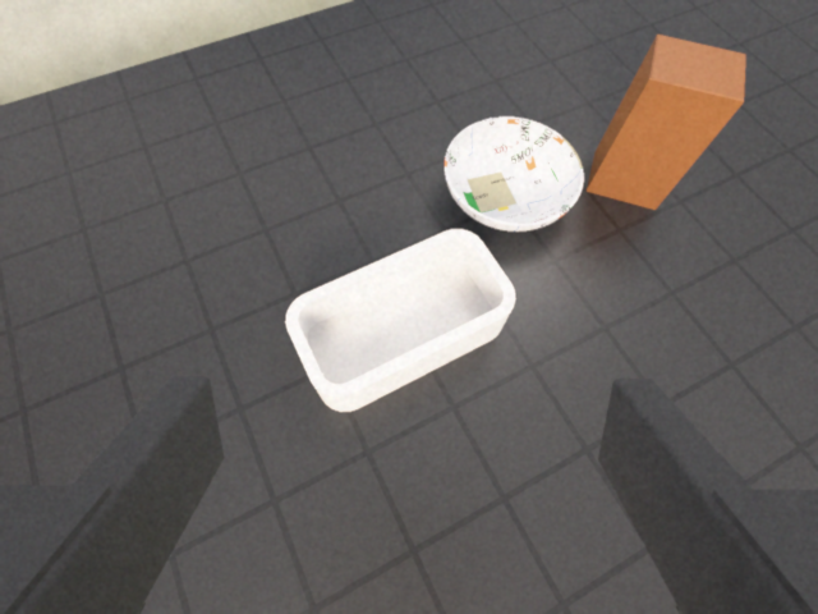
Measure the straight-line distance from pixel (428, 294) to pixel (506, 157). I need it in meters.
~0.138 m

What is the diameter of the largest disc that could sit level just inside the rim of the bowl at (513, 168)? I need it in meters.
~0.096 m

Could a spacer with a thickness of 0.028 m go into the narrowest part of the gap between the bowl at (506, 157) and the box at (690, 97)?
No

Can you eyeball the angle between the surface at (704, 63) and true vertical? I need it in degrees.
~90°

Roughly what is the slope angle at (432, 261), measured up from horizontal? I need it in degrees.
~89°

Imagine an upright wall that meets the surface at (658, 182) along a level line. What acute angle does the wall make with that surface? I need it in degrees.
~0°

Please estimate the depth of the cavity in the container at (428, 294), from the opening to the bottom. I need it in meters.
~0.030 m

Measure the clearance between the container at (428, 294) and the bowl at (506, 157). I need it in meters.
~0.021 m

